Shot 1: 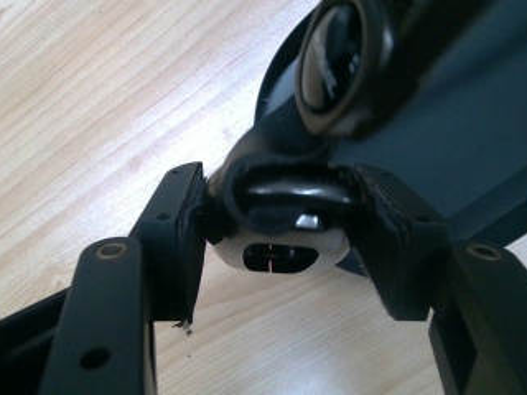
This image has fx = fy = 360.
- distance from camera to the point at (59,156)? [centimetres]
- 22.5 centimeters
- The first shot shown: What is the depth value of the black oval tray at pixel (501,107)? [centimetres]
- 20.5 centimeters
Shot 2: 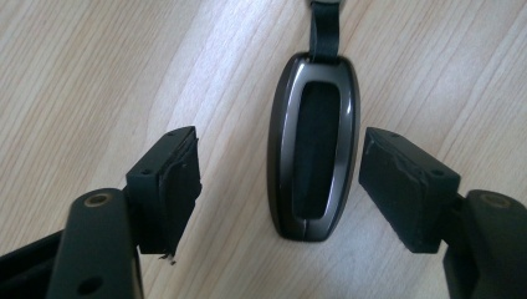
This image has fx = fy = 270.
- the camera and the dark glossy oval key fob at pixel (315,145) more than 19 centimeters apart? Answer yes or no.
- No
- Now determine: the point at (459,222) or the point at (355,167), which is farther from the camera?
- The point at (355,167)
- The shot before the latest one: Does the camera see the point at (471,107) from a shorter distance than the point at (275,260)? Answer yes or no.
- No
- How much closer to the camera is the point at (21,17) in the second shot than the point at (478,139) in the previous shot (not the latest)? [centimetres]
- 7.1 centimeters
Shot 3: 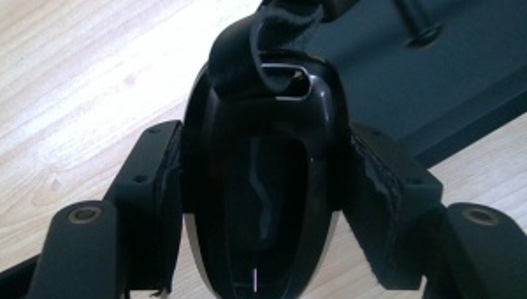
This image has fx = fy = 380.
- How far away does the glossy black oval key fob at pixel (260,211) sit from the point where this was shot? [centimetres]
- 11.0 centimeters
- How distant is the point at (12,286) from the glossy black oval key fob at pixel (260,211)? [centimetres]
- 6.3 centimeters
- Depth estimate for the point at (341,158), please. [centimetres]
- 10.7 centimeters
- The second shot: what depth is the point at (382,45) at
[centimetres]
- 13.9 centimeters
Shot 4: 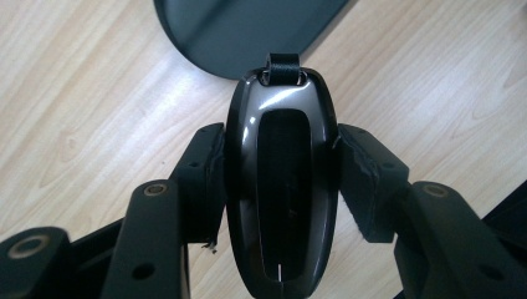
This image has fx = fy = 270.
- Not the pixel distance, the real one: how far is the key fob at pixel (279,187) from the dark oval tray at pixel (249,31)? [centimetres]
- 20.7 centimeters
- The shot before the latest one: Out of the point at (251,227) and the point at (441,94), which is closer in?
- The point at (251,227)
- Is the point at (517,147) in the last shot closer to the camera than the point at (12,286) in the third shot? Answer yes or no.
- No
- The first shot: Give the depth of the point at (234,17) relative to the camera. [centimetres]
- 21.1 centimeters
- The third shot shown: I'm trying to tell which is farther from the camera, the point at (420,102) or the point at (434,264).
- The point at (420,102)
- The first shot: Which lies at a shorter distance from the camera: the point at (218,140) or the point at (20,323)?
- The point at (20,323)
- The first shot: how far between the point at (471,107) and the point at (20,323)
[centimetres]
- 22.9 centimeters
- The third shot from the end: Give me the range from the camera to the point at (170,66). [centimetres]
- 13.9 centimeters
